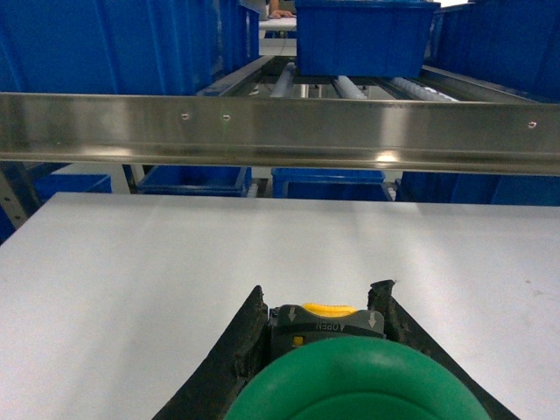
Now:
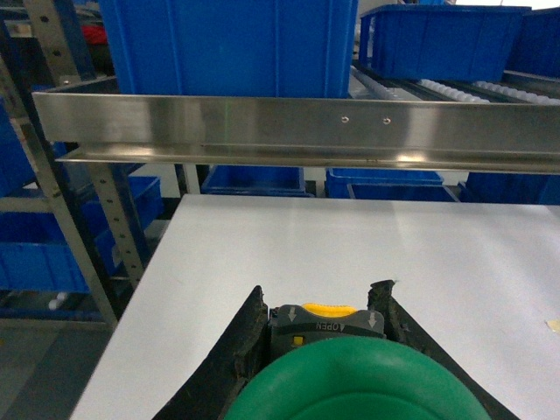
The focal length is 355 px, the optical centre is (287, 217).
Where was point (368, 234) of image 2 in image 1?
[218, 230]
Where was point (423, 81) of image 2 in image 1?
[341, 78]
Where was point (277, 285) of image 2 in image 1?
[98, 282]
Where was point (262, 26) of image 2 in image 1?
[78, 20]
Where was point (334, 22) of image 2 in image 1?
[149, 16]
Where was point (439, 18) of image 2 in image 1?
[350, 14]
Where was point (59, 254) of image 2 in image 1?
out of view
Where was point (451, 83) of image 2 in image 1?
[371, 79]
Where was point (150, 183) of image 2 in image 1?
[98, 181]
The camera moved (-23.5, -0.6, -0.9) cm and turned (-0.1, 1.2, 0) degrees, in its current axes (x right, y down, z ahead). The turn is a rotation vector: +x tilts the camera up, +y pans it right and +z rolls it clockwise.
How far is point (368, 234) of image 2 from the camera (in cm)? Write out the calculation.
Same point in image 1: (218, 230)
Lens distortion: small
Corrected for the turn = (218, 230) rotated by (0.1, -1.2, 0) degrees = (210, 229)
Disparity in x = 210 - 368 = -158 px
Pixels from centre = 210 - 287 = -77 px
Depth = (focal length * move right - pixels from centre * move ahead) / disparity = (355 * (-23.5) - (-77) * (-0.9)) / (-158) = (-8342.5 - 69.3) / (-158) = -8411.8 / (-158) = 53.2 cm
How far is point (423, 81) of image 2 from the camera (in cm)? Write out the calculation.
Same point in image 1: (341, 78)
Lens distortion: small
Corrected for the turn = (341, 78) rotated by (0.1, -1.2, 0) degrees = (333, 78)
Disparity in x = 333 - 423 = -90 px
Pixels from centre = 333 - 287 = 46 px
Depth = (focal length * move right - pixels from centre * move ahead) / disparity = (355 * (-23.5) - 46 * (-0.9)) / (-90) = (-8342.5 - (-41.4)) / (-90) = -8301.1 / (-90) = 92.2 cm
